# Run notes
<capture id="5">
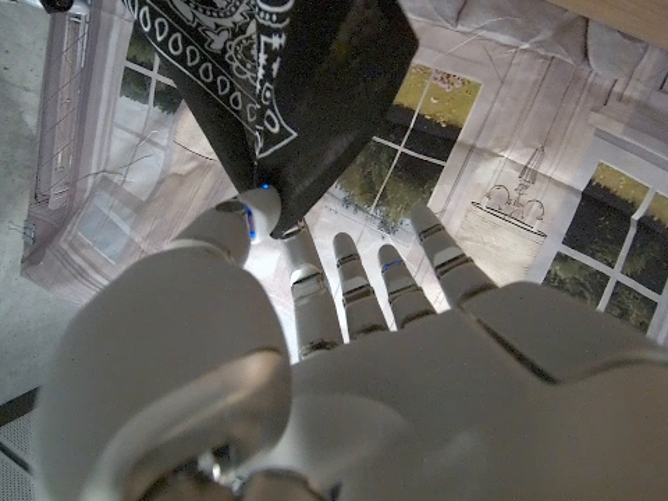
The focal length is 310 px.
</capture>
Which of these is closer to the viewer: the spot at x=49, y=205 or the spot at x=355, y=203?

spot at x=355, y=203

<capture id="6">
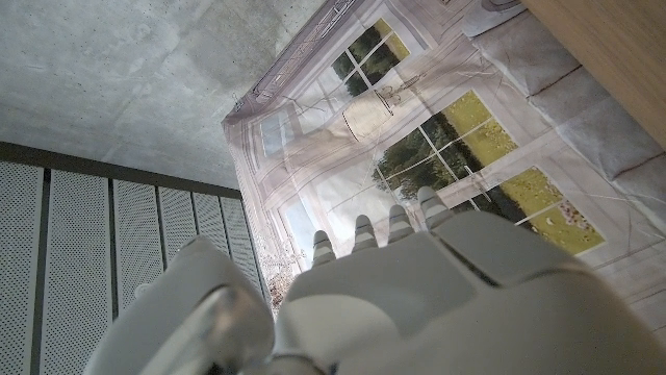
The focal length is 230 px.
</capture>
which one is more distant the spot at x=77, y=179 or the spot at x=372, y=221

spot at x=77, y=179

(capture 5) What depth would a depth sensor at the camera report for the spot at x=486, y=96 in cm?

48.3

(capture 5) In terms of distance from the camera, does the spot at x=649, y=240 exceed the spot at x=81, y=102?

no

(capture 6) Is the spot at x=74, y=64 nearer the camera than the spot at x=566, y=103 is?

no

